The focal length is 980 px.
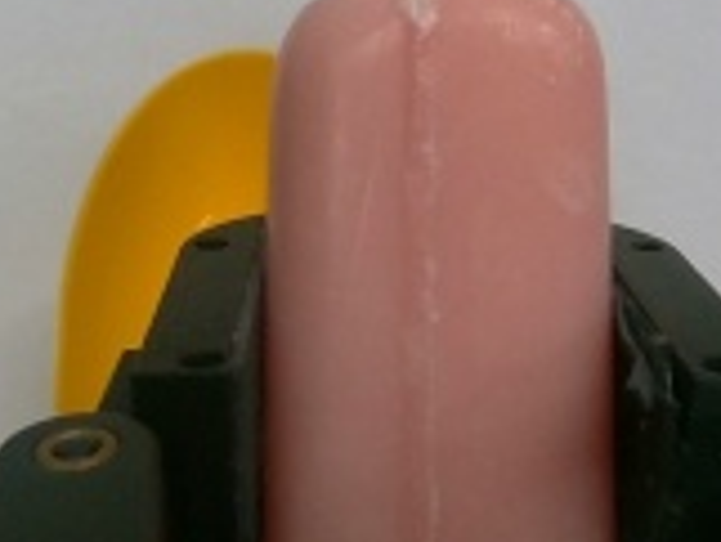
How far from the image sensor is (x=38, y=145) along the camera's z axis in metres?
0.219

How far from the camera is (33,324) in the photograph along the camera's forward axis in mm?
204

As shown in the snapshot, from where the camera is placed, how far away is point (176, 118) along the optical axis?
0.545 ft

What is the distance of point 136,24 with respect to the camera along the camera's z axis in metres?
0.231

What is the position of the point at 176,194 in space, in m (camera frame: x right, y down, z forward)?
(-0.032, -0.013, 0.170)

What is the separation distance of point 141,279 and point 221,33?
0.089 meters

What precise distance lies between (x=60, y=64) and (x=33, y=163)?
0.084 feet

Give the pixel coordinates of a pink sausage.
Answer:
(436, 409)

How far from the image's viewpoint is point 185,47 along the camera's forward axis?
0.230 meters

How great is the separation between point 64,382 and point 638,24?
167 millimetres

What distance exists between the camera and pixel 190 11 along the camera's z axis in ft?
0.767

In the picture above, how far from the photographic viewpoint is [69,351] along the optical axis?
0.149 meters

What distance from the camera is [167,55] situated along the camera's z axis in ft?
0.752

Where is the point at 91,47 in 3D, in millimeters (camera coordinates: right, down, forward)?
(-62, -52, 228)
